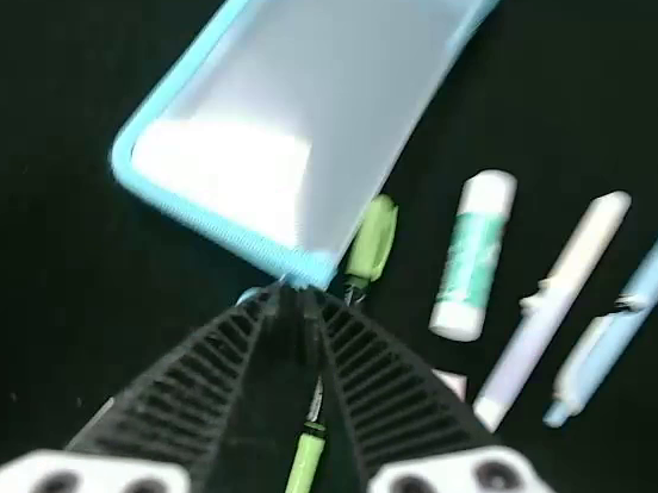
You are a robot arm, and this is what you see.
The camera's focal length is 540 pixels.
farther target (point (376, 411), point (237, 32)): Point (237, 32)
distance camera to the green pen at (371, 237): 26.2 centimeters
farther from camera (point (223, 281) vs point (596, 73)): Point (596, 73)
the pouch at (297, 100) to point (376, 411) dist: 22.7 centimeters
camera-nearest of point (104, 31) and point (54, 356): Point (54, 356)
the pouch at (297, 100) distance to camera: 29.1 centimeters
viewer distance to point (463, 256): 26.2 centimeters
